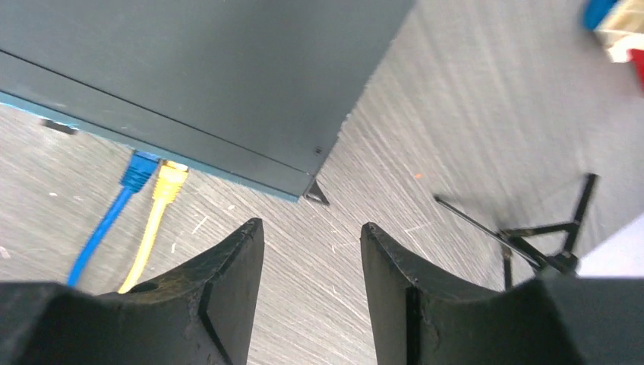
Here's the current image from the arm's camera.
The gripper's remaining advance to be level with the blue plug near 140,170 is 3.2 centimeters.
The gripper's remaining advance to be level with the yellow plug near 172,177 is 3.3 centimeters.
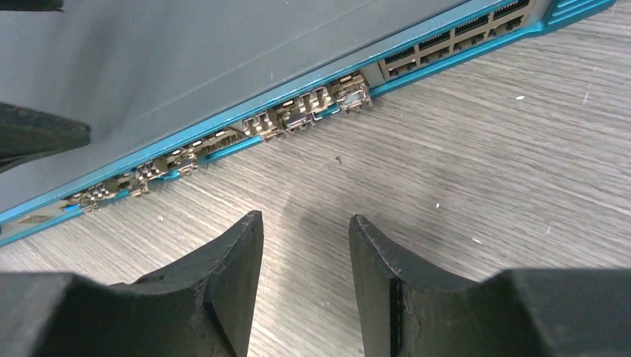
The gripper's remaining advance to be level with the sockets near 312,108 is 3.4 centimeters.
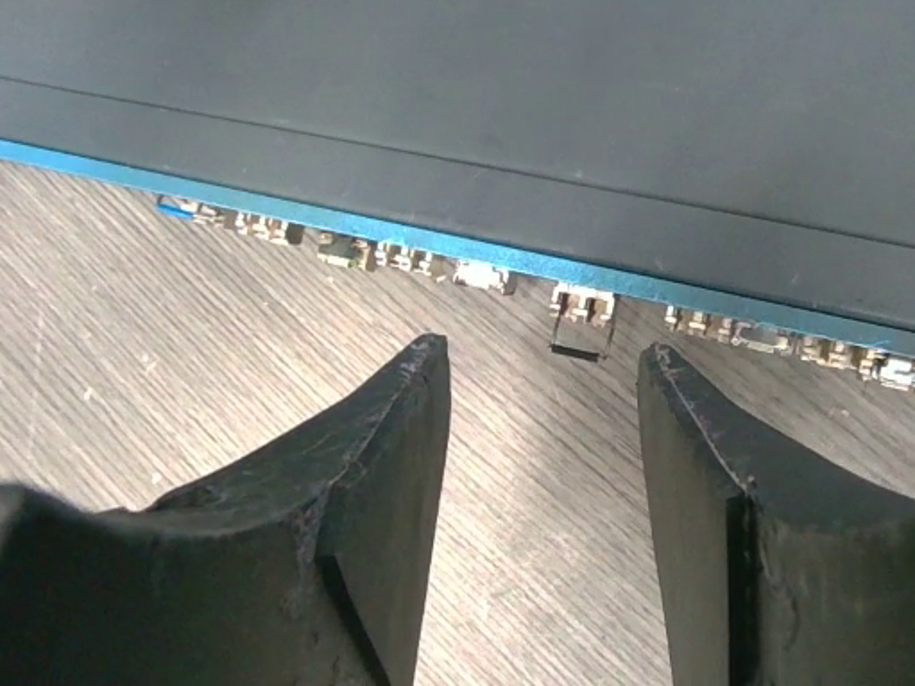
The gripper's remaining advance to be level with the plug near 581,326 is 1.9 centimeters.
